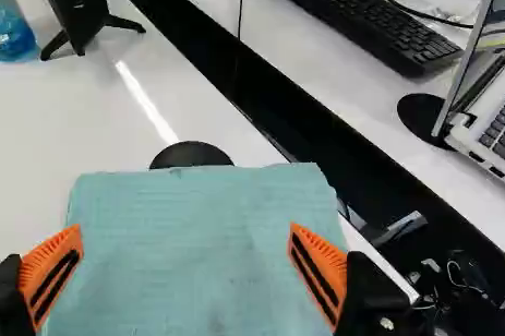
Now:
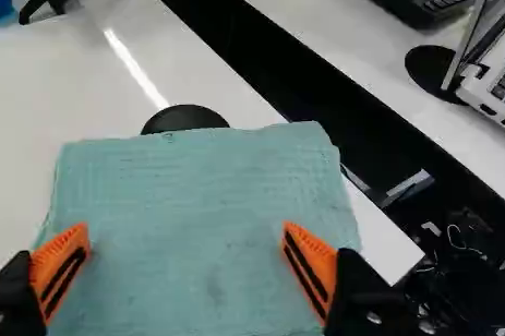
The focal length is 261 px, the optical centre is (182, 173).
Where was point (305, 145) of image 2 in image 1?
[304, 185]
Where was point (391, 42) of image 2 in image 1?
[383, 89]
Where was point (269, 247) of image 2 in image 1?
[272, 282]
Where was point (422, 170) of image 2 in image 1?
[415, 211]
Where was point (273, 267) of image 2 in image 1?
[273, 304]
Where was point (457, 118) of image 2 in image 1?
[447, 163]
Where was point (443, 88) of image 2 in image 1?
[433, 135]
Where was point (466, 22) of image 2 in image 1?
[454, 72]
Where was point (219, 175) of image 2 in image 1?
[223, 210]
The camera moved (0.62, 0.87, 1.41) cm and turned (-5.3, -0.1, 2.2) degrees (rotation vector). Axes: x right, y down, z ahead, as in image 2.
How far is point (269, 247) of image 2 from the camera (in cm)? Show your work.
Match in image 1: (272, 282)
Lens distortion: small
Corrected for the turn = (272, 282) rotated by (5.3, 0.1, -2.2) degrees = (273, 251)
Parallax in x = 273 - 269 = 4 px, too small to triangulate
Estimated depth: about 18.2 cm
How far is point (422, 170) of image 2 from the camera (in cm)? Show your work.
Match in image 1: (415, 211)
Lens distortion: small
Corrected for the turn = (415, 211) rotated by (5.3, 0.1, -2.2) degrees = (415, 178)
Parallax in y = 178 - 170 = 8 px, too small to triangulate
Estimated depth: about 24.9 cm
